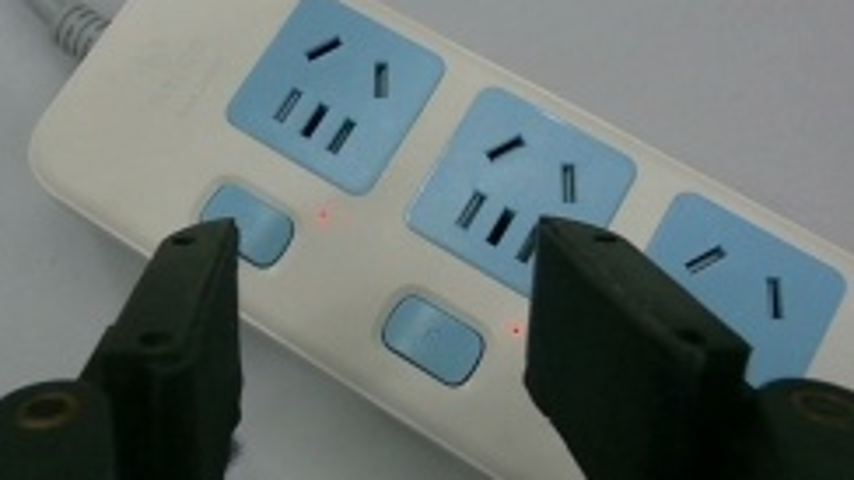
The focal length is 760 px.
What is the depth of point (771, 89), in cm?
17.9
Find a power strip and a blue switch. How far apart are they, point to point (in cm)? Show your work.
Power strip: pixel (267, 103), depth: about 15.3 cm
Blue switch: pixel (425, 334), depth: about 14.0 cm
Offset across the image: about 5.4 cm
Depth offset = 15.3 - 14.0 = 1.3 cm
Total distance = sqrt(offset across the image^2 + depth offset^2) = sqrt(5.4^2 + 1.3^2) = 5.6 cm
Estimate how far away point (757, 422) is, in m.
0.07
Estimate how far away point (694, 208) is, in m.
0.14
